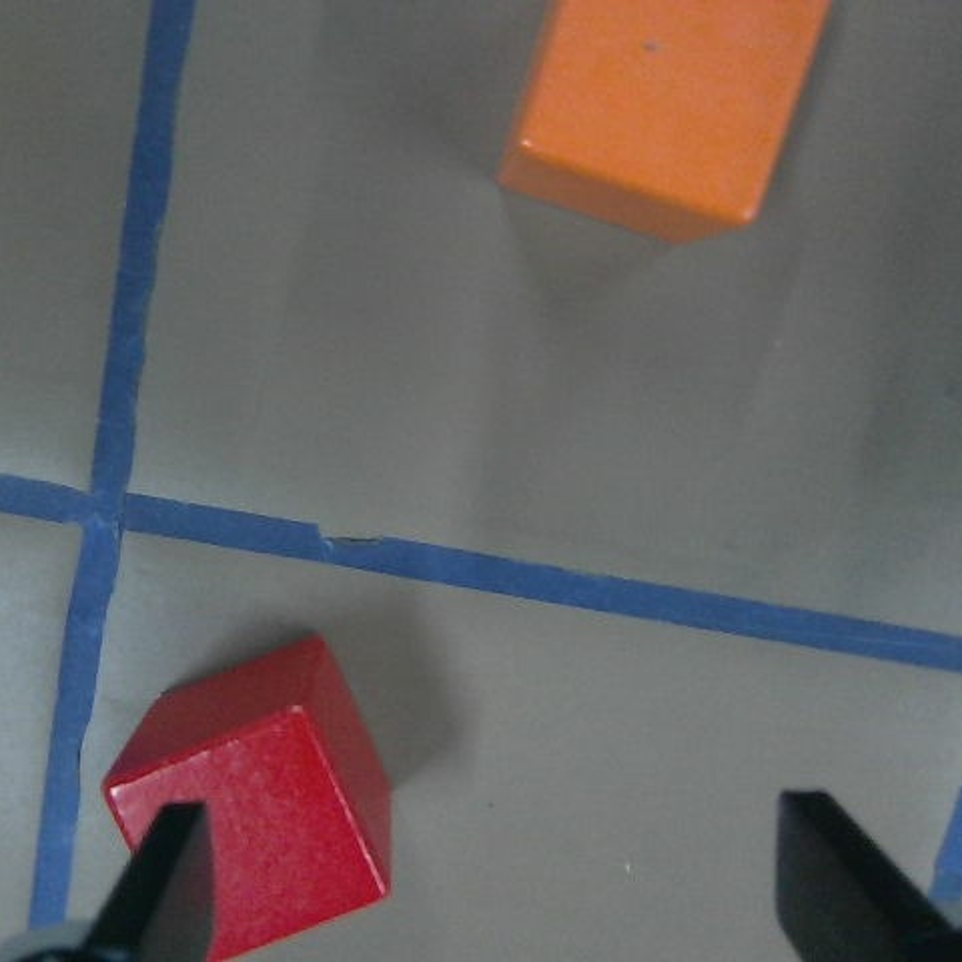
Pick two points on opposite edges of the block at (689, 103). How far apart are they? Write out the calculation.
Physical span ~ 5.1 cm
Opposite edges: (534, 56), (785, 132)
Apparent span = sqrt((785 - 534)**2 + (132 - 56)**2) = 262 px
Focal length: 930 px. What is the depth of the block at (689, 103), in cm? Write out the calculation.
Depth = focal length * physical span / apparent span = 930 * 5.1 / 262 = 18.1 cm
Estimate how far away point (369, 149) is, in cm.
22.5
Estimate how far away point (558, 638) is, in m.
0.25
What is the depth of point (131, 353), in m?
0.23
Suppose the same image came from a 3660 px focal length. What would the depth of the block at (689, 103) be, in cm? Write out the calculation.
Depth = focal length * physical span / apparent span = 3660 * 5.1 / 262 = 71.2 cm
